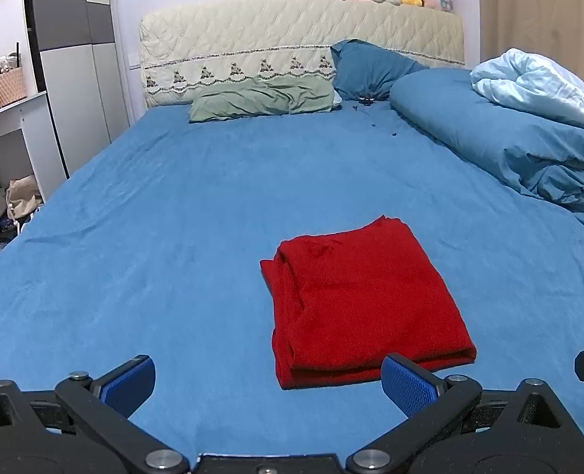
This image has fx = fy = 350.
Q: From where the camera stands, is the pale blue blanket seen at (541, 88) or the headboard seen at (299, 40) closer?
A: The closer one is the pale blue blanket.
Q: Tell me the distance from the camera to the green pillow seen at (262, 99). Roughly is fine.
A: 136 centimetres, roughly.
Q: what is distance of the spot at (518, 445) to the camera
Roughly is fine.
A: 5 centimetres or so.
Q: closer to camera: the spot at (82, 29) or the blue bedsheet seen at (177, 214)?
A: The blue bedsheet seen at (177, 214) is closest.
Q: Determine the distance from the dark blue pillow seen at (366, 69) to the bunched blue duvet seen at (507, 139). Roughly is fine.
A: Best guess: 101 centimetres.
Q: Depth ordering question: the dark blue pillow seen at (366, 69) in front of the spot at (73, 90) relative to the camera?
A: nope
Q: Is the spot at (52, 140) nearer to the point the photo was taken from than the red garment seen at (366, 299)?
A: nope
